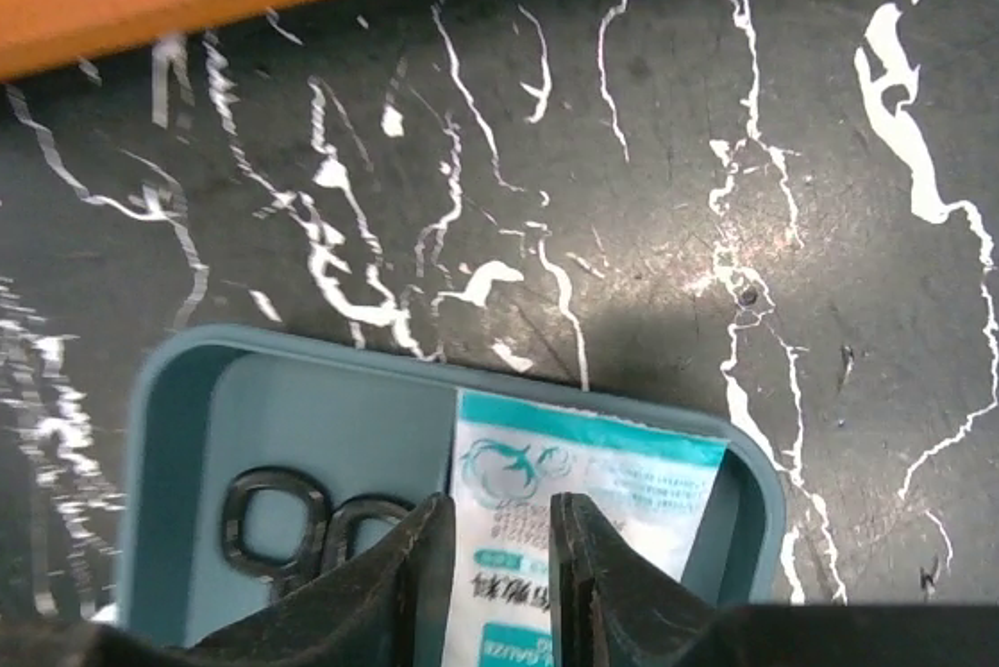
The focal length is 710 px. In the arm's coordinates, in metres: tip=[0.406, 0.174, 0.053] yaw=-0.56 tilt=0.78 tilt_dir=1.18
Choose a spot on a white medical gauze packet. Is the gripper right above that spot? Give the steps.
White medical gauze packet: pixel (520, 455)
Spot straight below the gripper: (512, 492)
Gap right in the picture ≈ 0.003 m
Gap up in the picture ≈ 0.009 m
Picture right, in the arm's axes = (cos(yaw), sin(yaw)) = (cos(-0.56), sin(-0.56)) = (0.847, -0.531)
Picture up, in the arm's axes = (-sin(yaw), cos(yaw)) = (0.531, 0.847)
Move = gap right * picture right + gap up * picture up = 0.003 * (0.847, -0.531) + 0.009 * (0.531, 0.847) = (0.007, 0.006) m
New position = tip + move = (0.406, 0.174) + (0.007, 0.006) = (0.413, 0.180) m
Distance to move = sqrt(0.007^2 + 0.006^2) = 0.009 m
Lined up (within 0.02 m)? 0.009 < 0.02, so yes
